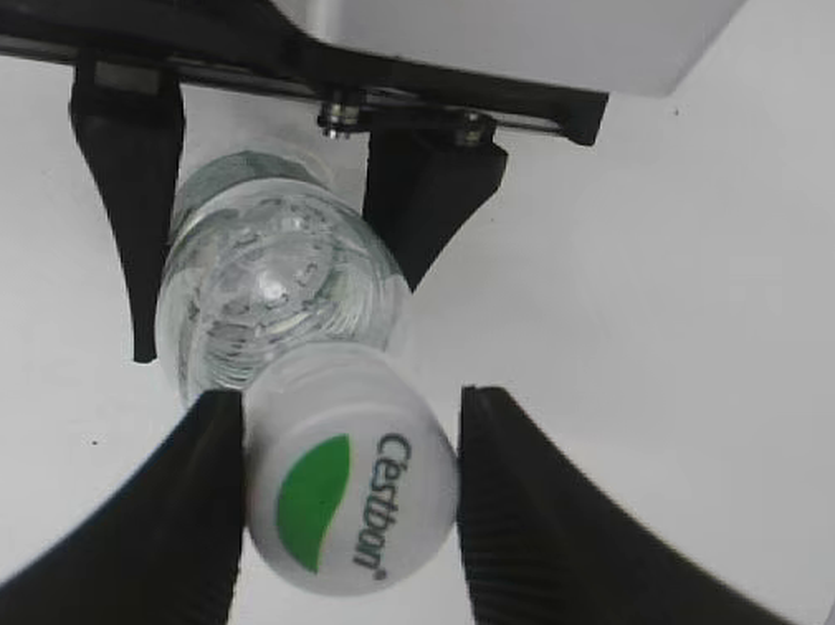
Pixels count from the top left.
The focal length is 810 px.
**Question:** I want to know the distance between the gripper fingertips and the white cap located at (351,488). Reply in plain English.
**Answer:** The white cap located at (351,488) is located 1.1 cm from the end effector's fingertips.

